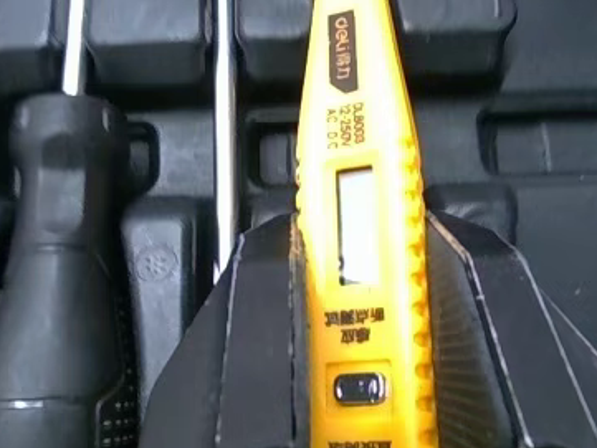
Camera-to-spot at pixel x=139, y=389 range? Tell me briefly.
0.097 metres.

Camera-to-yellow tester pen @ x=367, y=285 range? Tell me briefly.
0.089 metres.

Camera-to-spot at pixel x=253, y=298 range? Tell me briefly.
0.075 metres.

